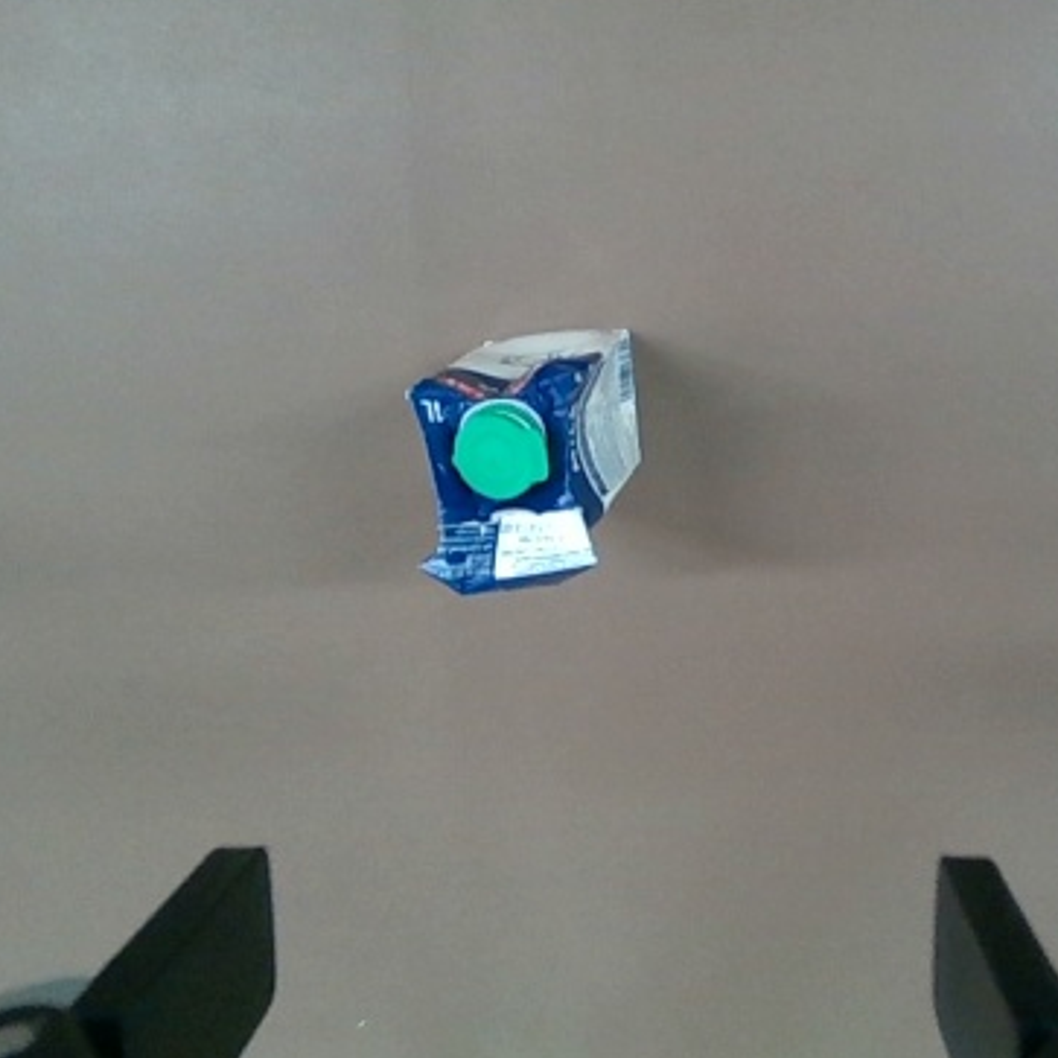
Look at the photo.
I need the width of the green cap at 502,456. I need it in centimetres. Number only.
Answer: 3.3
